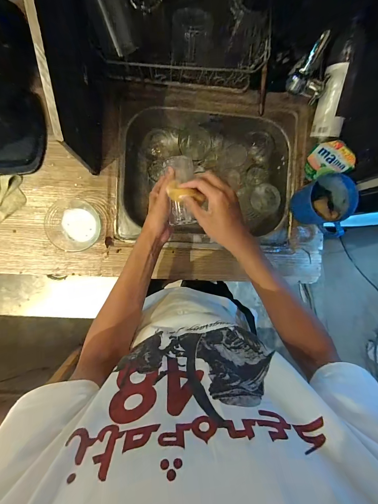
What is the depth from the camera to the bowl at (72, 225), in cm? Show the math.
Opposite edges: (44, 225), (101, 225)
Physical size across the view ≈ 13.7 cm
Size in pixels = 101 - 44 = 57 px
Focal length ≈ 230 px
Depth = focal length * physical size / size in pixels = 230 * 13.7 / 57 = 55.3 cm
